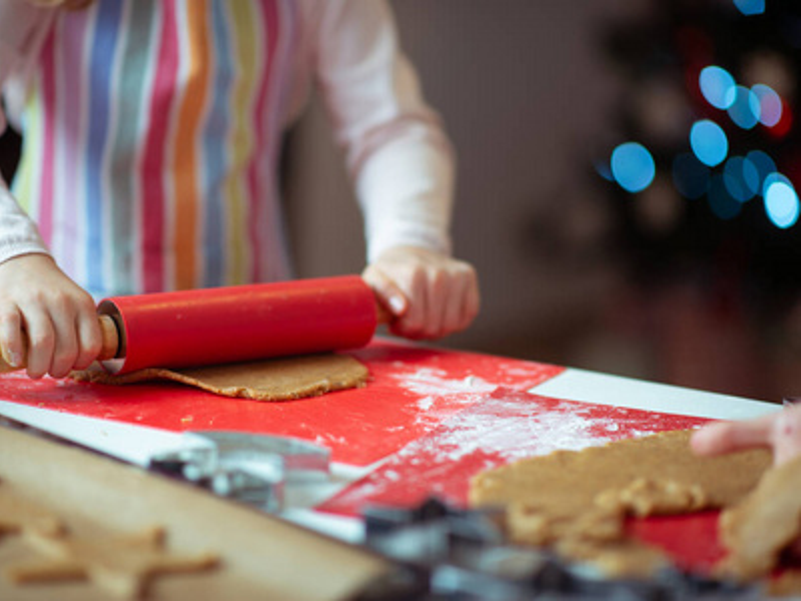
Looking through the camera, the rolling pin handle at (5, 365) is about 84 cm away.
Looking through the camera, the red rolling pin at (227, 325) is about 90 cm away.
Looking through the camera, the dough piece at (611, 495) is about 68 cm away.
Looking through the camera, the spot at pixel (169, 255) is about 120 cm away.
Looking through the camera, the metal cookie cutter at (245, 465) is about 71 cm away.
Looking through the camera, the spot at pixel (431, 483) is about 71 cm away.
